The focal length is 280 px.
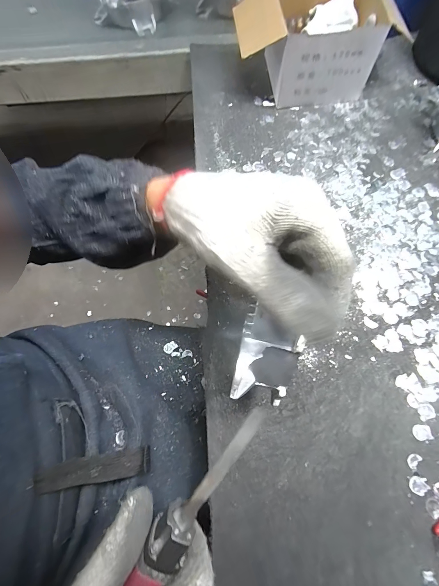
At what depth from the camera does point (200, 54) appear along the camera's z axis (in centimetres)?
49.4

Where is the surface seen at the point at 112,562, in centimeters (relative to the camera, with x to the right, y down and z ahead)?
(-6.7, 17.0, 18.5)

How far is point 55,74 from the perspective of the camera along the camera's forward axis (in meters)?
0.537

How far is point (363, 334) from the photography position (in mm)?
323

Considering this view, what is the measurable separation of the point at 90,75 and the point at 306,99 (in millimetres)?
425

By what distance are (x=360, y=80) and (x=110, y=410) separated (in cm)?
57.4

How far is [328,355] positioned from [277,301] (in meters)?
0.191

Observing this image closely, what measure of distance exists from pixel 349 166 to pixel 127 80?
47.5 centimetres

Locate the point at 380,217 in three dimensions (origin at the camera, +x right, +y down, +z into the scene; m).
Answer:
(0.213, -0.100, 0.367)

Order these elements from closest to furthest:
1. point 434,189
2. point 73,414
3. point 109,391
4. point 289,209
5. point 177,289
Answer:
point 289,209, point 73,414, point 109,391, point 434,189, point 177,289

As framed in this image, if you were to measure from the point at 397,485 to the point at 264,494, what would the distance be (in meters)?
0.129

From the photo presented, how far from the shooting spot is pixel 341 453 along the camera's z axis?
0.942ft

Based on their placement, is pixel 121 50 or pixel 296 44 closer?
pixel 296 44

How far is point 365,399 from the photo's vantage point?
0.302 meters

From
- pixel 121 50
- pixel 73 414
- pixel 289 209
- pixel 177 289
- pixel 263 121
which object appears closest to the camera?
pixel 289 209

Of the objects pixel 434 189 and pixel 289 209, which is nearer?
pixel 289 209

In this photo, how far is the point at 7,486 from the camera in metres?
0.216

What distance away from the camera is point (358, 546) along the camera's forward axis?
0.263 metres

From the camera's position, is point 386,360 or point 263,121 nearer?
point 386,360

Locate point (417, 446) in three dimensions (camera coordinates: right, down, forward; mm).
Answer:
(199, 154, 287)

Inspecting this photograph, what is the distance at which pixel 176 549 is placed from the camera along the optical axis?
17.9 cm

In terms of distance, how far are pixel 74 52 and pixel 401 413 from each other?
78.5 cm

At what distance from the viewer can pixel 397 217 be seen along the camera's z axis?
1.198ft
